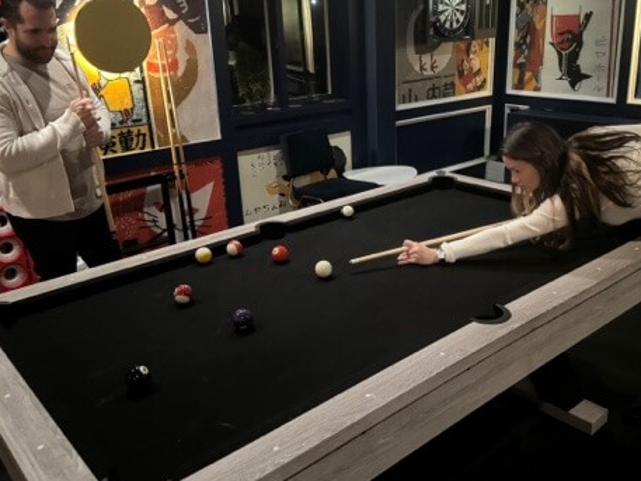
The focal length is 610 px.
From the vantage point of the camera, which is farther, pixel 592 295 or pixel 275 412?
pixel 592 295

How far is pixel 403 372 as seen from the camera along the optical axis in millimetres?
1461

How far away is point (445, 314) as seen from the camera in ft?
5.80

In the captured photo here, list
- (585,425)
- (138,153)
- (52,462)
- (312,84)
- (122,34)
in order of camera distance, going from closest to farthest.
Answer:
(52,462) → (585,425) → (122,34) → (138,153) → (312,84)

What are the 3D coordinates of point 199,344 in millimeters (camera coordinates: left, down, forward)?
(327, 281, 1700)

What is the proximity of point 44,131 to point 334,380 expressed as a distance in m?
1.58

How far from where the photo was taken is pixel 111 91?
12.3ft

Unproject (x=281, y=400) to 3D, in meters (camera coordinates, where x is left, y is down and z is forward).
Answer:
(0.09, 0.36, 1.42)

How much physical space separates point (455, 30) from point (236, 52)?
1.89 m

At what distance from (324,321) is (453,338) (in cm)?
38

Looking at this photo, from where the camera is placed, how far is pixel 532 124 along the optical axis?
6.56ft

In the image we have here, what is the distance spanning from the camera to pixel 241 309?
1844 millimetres

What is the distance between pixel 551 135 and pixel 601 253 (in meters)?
0.47

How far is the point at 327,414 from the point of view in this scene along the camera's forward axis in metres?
1.33

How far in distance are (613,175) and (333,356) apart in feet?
3.69

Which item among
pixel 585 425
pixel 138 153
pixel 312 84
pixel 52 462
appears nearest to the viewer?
pixel 52 462

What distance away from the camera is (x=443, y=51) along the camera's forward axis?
17.1 feet

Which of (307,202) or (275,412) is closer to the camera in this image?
(275,412)

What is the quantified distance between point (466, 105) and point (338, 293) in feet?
13.2

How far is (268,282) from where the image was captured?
2.05 m

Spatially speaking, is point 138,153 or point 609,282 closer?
point 609,282

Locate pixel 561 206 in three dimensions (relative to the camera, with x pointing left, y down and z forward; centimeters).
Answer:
(-80, -11, 198)

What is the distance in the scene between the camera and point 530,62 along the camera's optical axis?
5258 millimetres
